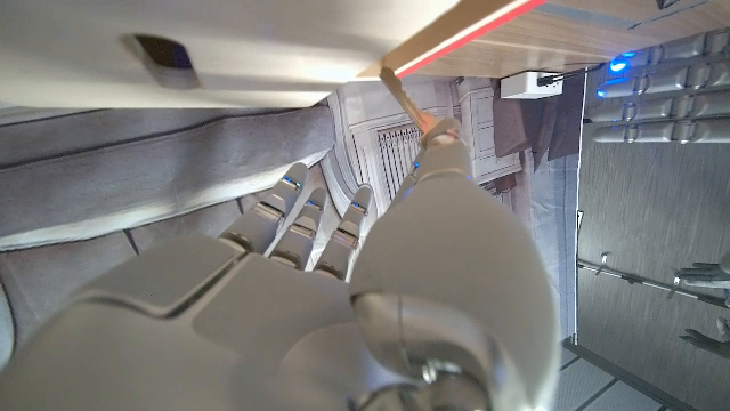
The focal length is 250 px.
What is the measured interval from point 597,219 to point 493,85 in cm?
142.1

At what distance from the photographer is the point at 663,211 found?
127.2 centimetres

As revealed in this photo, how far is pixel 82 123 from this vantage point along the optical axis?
14.39 inches

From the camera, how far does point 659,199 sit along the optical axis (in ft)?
4.190

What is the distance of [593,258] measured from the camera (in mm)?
1564

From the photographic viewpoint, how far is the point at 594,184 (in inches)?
59.79

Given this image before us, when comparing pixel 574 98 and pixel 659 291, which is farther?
pixel 659 291

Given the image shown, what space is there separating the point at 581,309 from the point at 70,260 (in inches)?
90.73

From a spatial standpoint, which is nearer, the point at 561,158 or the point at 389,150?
the point at 389,150

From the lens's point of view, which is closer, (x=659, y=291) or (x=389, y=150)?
(x=389, y=150)

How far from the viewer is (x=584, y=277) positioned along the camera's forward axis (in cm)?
161.9

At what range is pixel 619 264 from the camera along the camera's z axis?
57.16 inches

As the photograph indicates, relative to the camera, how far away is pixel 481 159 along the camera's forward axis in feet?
2.163

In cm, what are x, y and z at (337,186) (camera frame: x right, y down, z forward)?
(-6.1, -5.1, 51.4)

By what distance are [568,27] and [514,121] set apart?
0.342 metres

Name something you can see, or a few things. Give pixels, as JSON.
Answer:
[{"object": "drawer", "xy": [456, 26]}, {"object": "key", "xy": [400, 95]}]

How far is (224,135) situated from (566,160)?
936 mm

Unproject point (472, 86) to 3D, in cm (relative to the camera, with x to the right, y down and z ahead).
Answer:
(26.0, -29.0, 62.4)
